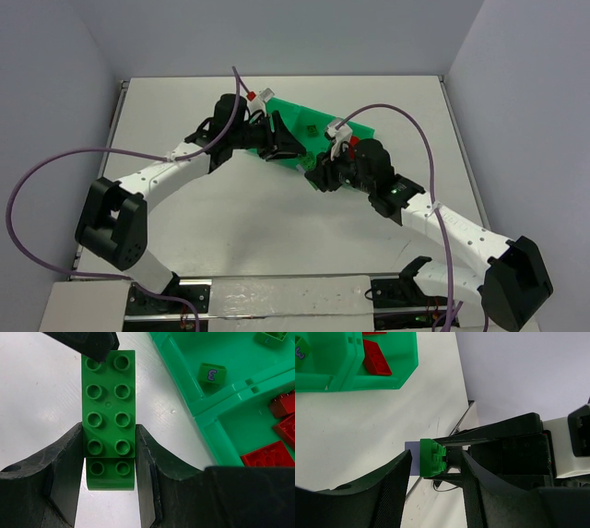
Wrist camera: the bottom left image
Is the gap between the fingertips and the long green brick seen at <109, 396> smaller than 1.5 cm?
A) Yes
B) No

B

